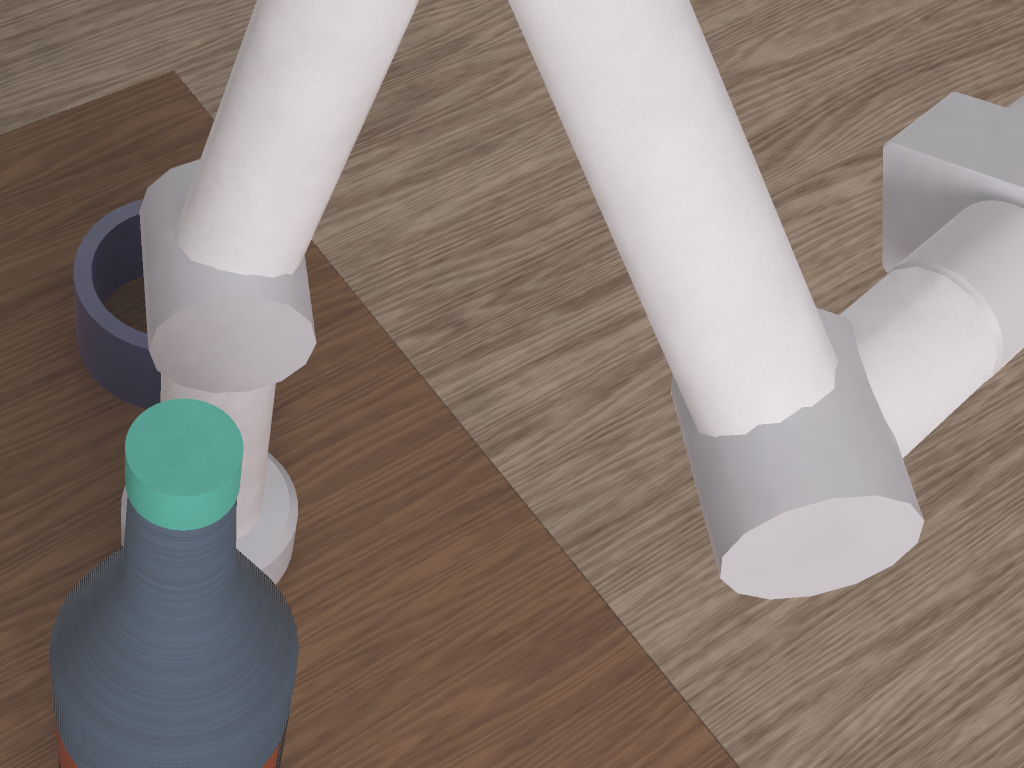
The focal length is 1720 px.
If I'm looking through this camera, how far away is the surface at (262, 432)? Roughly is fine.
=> 68 centimetres
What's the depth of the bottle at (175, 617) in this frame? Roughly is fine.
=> 48 centimetres
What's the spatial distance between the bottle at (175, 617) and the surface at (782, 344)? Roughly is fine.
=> 19 centimetres
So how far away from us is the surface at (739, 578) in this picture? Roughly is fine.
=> 48 centimetres
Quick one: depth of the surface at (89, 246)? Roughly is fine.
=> 79 centimetres
